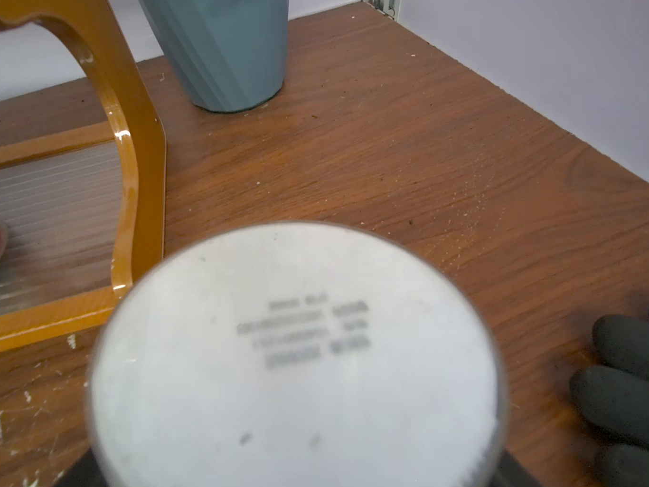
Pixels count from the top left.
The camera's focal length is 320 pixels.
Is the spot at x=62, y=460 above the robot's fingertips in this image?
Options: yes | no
no
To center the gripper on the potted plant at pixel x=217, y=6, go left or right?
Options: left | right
left
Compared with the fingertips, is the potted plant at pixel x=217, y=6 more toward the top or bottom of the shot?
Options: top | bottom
top
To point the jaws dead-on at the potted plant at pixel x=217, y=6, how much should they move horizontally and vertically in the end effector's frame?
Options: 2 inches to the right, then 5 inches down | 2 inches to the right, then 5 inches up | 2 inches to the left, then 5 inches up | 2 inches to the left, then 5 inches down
2 inches to the left, then 5 inches up
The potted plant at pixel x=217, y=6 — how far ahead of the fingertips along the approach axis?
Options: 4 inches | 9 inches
9 inches
